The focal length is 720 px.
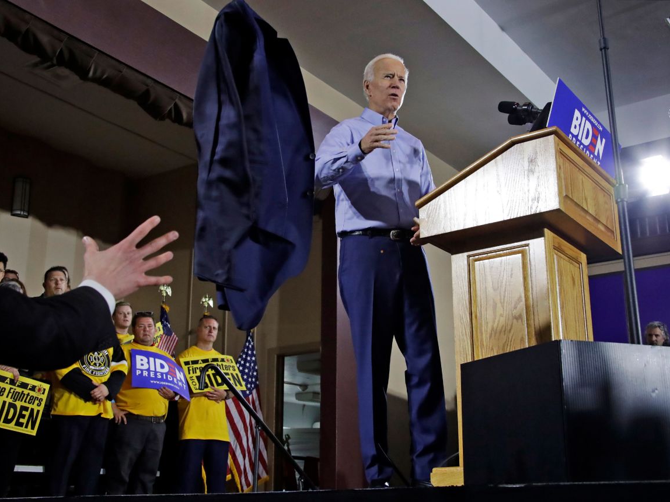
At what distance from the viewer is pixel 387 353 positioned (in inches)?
88.6

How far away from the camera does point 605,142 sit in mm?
2347

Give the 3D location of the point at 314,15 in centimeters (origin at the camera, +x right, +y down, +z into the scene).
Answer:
(-11, -131, 404)

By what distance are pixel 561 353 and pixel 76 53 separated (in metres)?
2.58

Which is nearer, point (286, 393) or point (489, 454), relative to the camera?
point (489, 454)

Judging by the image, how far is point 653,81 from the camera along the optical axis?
17.7 feet

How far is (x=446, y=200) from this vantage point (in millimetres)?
2032

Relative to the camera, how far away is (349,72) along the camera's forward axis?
459cm

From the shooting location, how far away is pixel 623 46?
16.1ft

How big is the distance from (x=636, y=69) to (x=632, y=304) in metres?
3.71

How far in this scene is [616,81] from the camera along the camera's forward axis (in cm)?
540

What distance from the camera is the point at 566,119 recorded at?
2045 mm

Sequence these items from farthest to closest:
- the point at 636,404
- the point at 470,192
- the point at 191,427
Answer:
1. the point at 191,427
2. the point at 470,192
3. the point at 636,404

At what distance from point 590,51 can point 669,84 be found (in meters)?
0.86

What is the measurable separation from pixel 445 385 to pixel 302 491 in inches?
180

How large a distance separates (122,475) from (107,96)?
3.08 meters

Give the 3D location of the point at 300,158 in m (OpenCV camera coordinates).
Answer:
(-0.09, -0.24, 1.85)

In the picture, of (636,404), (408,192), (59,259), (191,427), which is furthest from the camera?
(59,259)

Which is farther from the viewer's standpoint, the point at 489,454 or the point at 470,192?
the point at 470,192

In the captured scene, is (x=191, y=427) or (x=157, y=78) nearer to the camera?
(x=157, y=78)

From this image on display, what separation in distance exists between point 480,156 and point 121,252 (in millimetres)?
5073

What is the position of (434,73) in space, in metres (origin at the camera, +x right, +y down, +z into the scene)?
(0.63, -1.13, 4.61)

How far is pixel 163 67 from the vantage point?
11.2 feet
